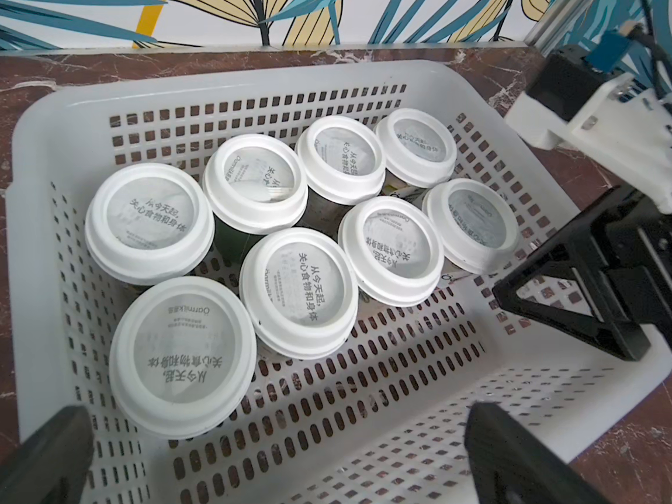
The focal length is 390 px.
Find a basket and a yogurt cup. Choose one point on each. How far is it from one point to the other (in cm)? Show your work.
Basket: at (335, 463), depth ≈ 24.7 cm
Yogurt cup: at (183, 343), depth ≈ 20.1 cm
Offset in the image plane ≈ 12.1 cm
Depth offset = 24.7 − 20.1 = 4.6 cm
Distance = √(offset in the image plane² + depth offset²) = √(12.1² + 4.6²) = 12.9 cm
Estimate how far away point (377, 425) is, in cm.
26.9
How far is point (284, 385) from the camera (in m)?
0.273
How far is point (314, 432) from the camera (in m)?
0.261
